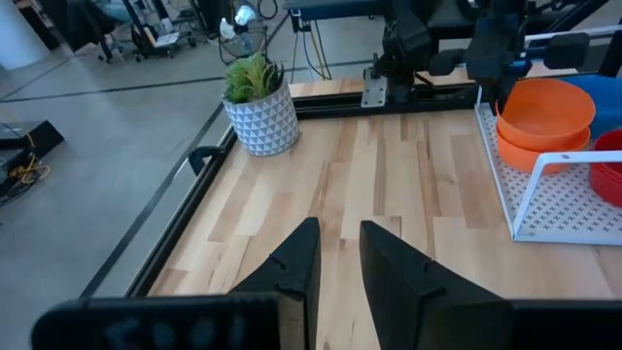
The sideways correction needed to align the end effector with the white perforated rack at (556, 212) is 316 millimeters to the right.
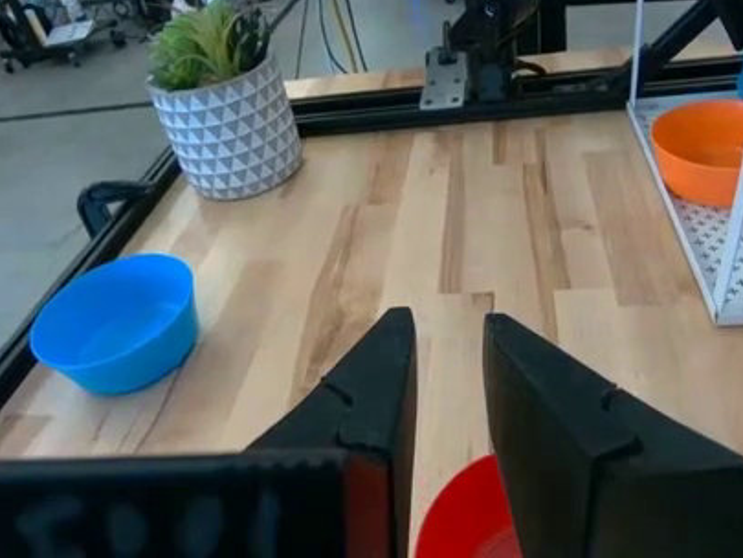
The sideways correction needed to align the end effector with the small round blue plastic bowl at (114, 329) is 240 millimeters to the left.
